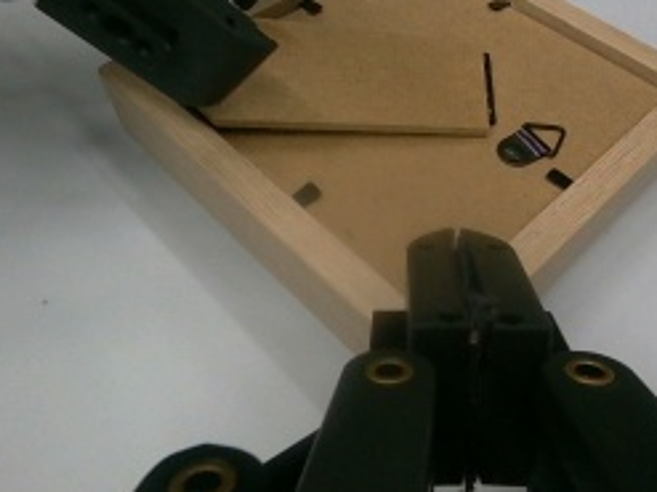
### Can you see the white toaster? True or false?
false

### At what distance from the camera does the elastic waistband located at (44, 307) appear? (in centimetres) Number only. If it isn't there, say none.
none

